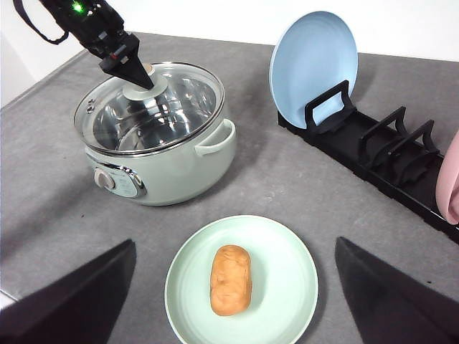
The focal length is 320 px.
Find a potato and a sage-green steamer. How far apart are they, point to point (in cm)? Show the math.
Potato: pixel (232, 279), depth: about 39.7 cm
Sage-green steamer: pixel (186, 168), depth: about 48.1 cm
Difference in the image plane: about 15.3 cm
Depth difference = 48.1 - 39.7 = 8.4 cm
Total distance = sqrt(difference in the image plane^2 + depth difference^2) = sqrt(15.3^2 + 8.4^2) = 17.5 cm
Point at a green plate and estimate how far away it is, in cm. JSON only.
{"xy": [287, 251], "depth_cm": 45.8}
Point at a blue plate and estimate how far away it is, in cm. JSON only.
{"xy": [312, 61], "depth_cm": 59.3}
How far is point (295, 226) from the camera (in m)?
0.50
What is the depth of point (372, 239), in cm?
46.4
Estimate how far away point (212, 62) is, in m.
0.86
